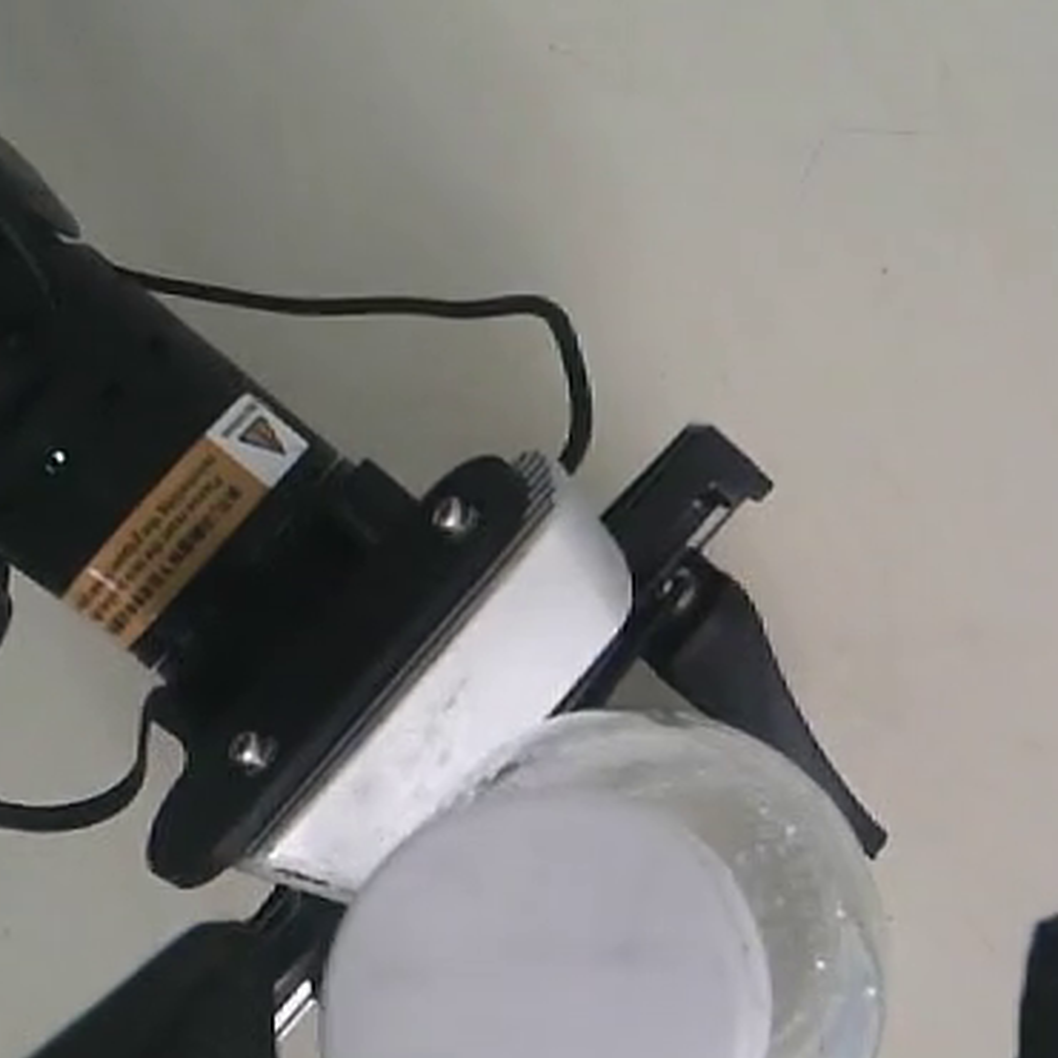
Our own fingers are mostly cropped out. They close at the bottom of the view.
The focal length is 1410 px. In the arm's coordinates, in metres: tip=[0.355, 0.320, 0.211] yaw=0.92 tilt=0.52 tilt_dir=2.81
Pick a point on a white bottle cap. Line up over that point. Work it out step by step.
White bottle cap: at (541, 1013)
Going straight down, the gripper lands at: (656, 1023)
Gap right in the picture ≈ -0.009 m
Gap up in the picture ≈ 0.001 m
Picture right, in the arm's axes = (cos(yaw), sin(yaw)) = (cos(0.92), sin(0.92)) = (0.606, 0.796)
Picture up, in the arm's axes = (-sin(yaw), cos(yaw)) = (-0.796, 0.606)
Move = gap right × picture right + gap up × picture up = -0.009 × (0.606, 0.796) + 0.001 × (-0.796, 0.606) = (-0.006, -0.007) m
Goal = tip + move = (0.355, 0.320) + (-0.006, -0.007) = (0.349, 0.313) m
Distance to move = √((-0.006)² + (-0.007)²) = 0.009 m
Lined up to begin with (within 0.02 m)? 0.009 < 0.02, so yes
